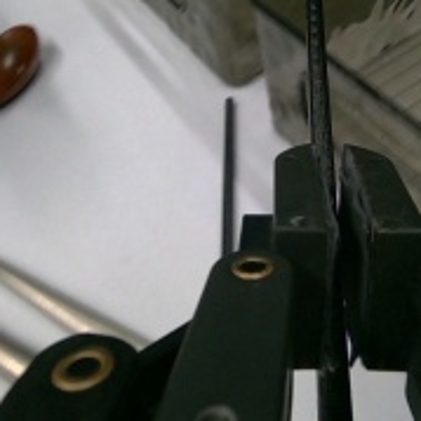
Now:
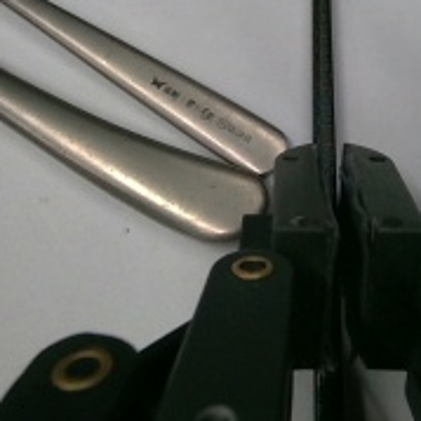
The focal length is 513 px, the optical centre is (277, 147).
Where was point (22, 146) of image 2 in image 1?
hidden
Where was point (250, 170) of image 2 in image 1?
hidden
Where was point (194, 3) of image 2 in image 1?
[145, 279]
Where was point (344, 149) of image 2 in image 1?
on the gripper
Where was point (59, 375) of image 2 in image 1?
on the gripper
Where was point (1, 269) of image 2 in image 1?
out of view
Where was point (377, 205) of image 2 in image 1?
on the gripper
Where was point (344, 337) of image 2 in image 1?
on the gripper
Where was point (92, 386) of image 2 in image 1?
on the gripper
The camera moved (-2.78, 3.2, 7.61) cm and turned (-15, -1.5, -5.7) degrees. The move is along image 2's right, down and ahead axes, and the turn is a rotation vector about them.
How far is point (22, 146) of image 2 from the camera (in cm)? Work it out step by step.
Same point in image 1: hidden, so can't triangulate
Depth ≈ 12.7 cm
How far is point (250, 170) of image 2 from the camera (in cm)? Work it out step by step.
Same point in image 1: hidden, so can't triangulate
Depth ≈ 11.8 cm
